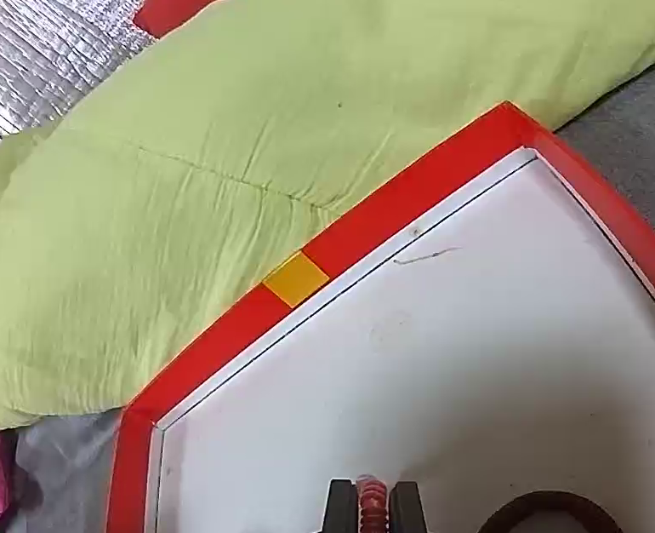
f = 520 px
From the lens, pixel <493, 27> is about 20.1 cm away.
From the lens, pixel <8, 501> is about 41.8 cm away.
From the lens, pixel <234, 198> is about 26.6 cm away.
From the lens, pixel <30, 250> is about 29.9 cm away.
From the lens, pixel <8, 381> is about 32.2 cm away.
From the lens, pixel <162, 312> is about 30.5 cm away.
